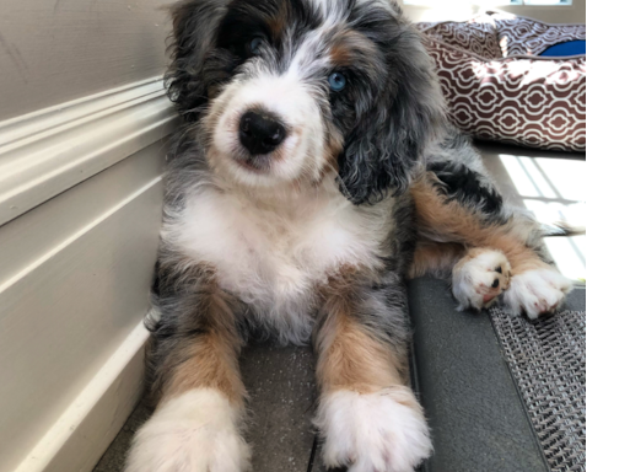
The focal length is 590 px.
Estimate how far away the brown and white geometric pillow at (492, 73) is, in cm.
100.6
